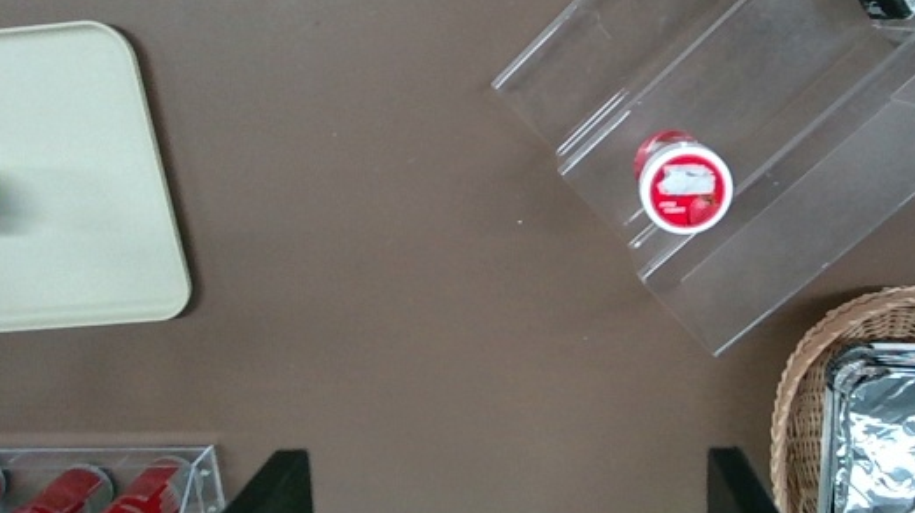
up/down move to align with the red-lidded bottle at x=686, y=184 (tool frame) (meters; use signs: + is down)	-0.043
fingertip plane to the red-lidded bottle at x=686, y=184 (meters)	0.255
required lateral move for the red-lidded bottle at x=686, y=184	right
